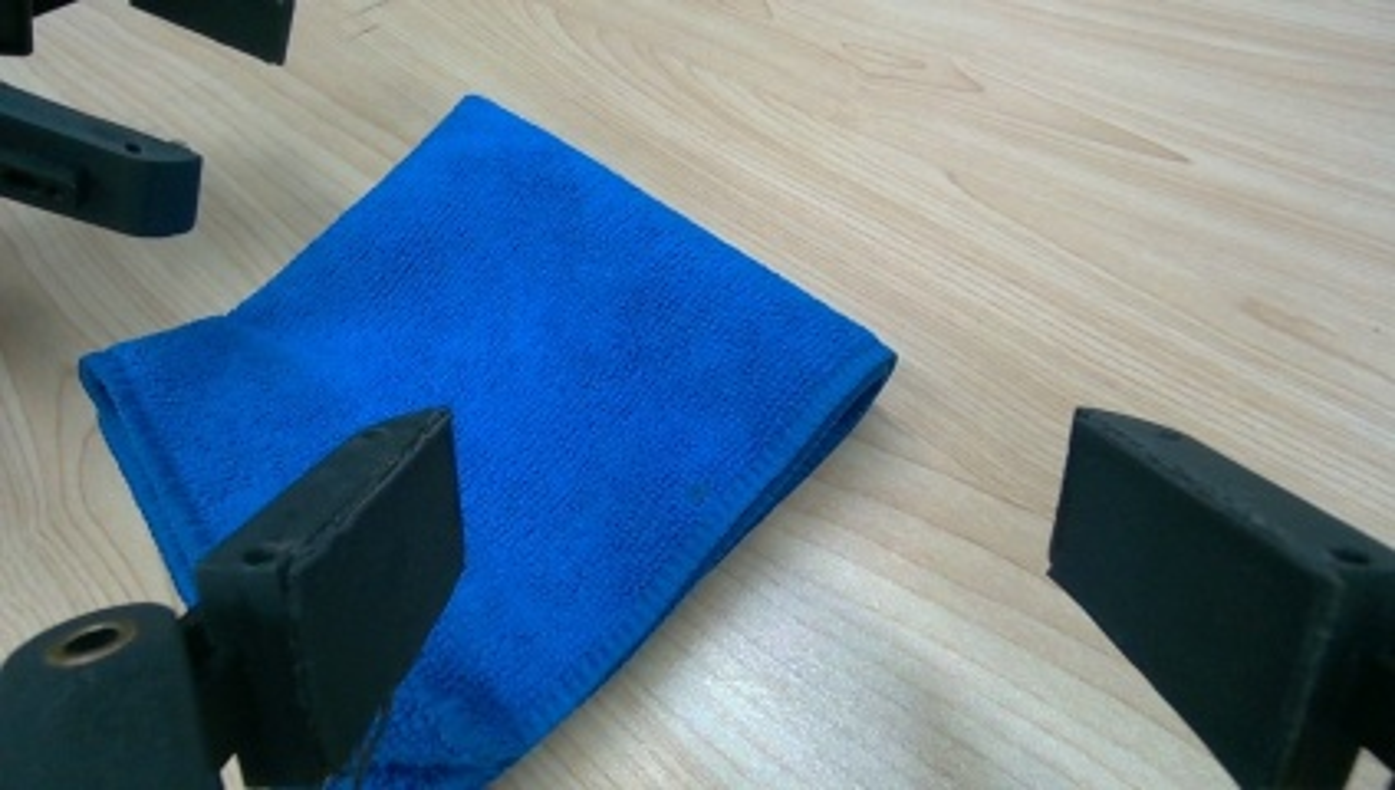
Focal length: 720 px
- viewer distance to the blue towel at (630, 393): 16.4 cm
